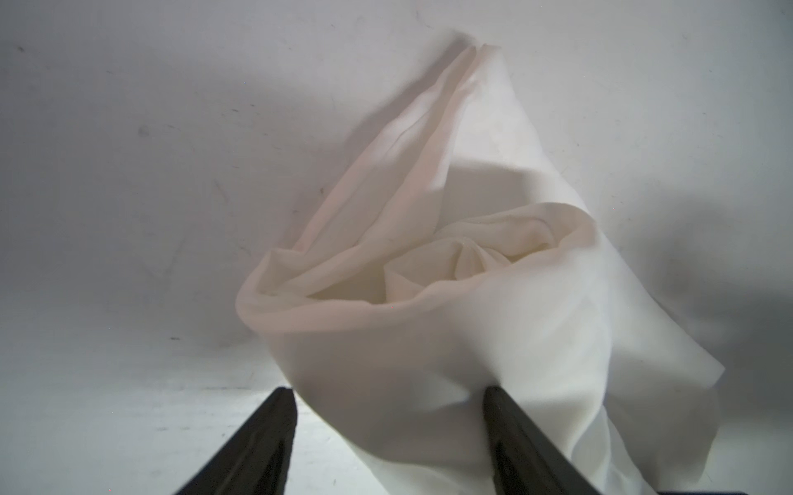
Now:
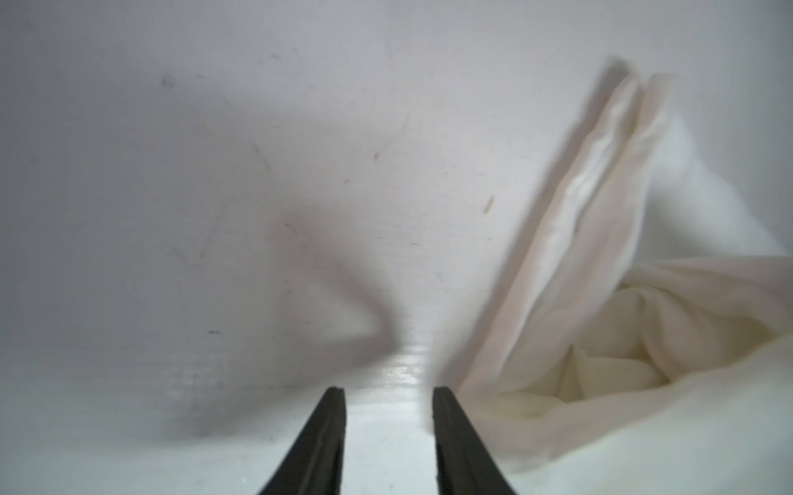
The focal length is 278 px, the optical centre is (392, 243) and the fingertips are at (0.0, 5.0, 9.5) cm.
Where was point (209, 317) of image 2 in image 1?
[170, 326]
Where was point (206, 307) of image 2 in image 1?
[168, 317]
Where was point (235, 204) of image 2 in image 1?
[197, 230]
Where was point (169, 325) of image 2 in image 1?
[135, 332]
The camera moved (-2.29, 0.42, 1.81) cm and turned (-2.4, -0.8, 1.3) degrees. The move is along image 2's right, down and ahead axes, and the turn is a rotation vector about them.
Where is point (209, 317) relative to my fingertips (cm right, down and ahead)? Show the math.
Same point in image 1: (170, 326)
Lens distortion: small
Without the rotation = (170, 326) rotated by (2.4, 0.8, -1.3) degrees = (181, 317)
Parallax in x = 181 - 209 = -28 px
Pixels from centre = 181 - 392 = -211 px
Depth = (focal length × move right - pixels from centre × move ahead) / parallax = (278 × (-2.29) - (-211) × 1.81) / (-28) = (-636.62 - (-381.91)) / (-28) = -254.71 / (-28) = 9.1 cm
Right of the camera = (x - centre x) × depth / focal length = (209 - 392) × 9.1 / 278 = -6.0 cm
Down from the camera = (y - centre y) × depth / focal length = (317 - 243) × 9.1 / 278 = 2.4 cm
From the fingertips = (right, down, depth) - fingertips = (-6.0, 2.4, 9.1) - (0.0, 5.0, 9.5) = (-6.0, -2.6, -0.4) cm
Between the fingers? no
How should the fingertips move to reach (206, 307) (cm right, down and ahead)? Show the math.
Same point in image 1: (168, 317)
Lens distortion: small
Without the rotation = (168, 317) rotated by (2.4, 0.8, -1.3) degrees = (178, 309)
Parallax in x = 178 - 206 = -28 px
Pixels from centre = 178 - 392 = -214 px
Depth = (focal length × move right - pixels from centre × move ahead) / parallax = (278 × (-2.29) - (-214) × 1.81) / (-28) = (-636.62 - (-387.34)) / (-28) = -249.28 / (-28) = 8.9 cm
Right of the camera ≈ -6.0 cm
Down from the camera ≈ 1.9 cm
From the fingertips = (right, down, depth) - fingertips = (-6.0, 1.9, 8.9) - (0.0, 5.0, 9.5) = (-6.0, -3.1, -0.6) cm
Between the fingers? no
